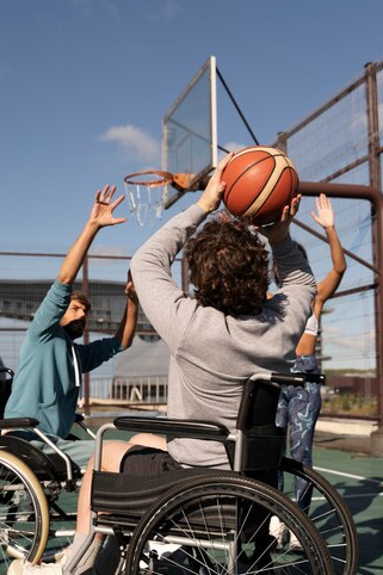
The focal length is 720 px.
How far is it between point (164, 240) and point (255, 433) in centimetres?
73

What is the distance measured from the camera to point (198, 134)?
33.1 ft

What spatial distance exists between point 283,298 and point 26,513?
153 centimetres

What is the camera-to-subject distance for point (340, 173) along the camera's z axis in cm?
952

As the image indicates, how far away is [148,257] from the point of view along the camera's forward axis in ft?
8.05

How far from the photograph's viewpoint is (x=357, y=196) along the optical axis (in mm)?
8814

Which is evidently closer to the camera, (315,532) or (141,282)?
(315,532)

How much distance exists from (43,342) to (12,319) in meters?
9.58

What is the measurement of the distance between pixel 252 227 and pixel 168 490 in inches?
37.7

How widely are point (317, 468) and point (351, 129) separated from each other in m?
4.40

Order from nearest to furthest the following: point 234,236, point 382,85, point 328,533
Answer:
point 234,236 → point 328,533 → point 382,85

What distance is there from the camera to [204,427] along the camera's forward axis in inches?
85.2

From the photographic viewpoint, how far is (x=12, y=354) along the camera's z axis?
12.4 meters

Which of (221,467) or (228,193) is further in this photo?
(228,193)

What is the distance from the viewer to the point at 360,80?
936cm

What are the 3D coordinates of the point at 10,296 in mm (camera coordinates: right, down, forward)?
(-3240, 159, 12694)

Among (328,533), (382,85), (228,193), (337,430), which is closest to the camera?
(228,193)

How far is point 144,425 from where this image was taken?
2.18 meters

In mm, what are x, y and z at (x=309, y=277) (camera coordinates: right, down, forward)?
(470, -40, 2867)

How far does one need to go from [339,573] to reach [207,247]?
1.98 meters

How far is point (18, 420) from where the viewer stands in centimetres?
293

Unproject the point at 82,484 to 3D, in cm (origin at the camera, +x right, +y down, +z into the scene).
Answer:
(-37, 68, 243)

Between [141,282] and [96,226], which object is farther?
[96,226]
